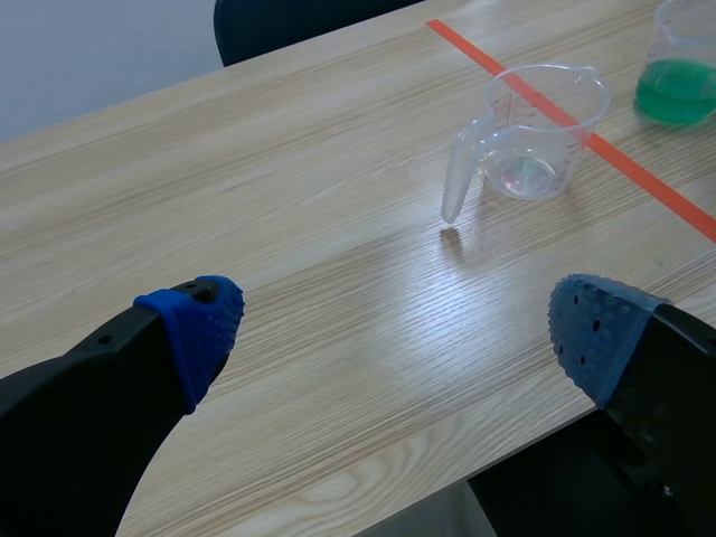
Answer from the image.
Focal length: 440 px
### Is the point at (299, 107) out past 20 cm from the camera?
Yes.

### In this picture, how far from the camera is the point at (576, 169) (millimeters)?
407

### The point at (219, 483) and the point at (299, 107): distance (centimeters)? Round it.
41

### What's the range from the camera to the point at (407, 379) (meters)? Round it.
0.31

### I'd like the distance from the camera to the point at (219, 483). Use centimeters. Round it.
28

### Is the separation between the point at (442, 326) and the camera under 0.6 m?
Yes.

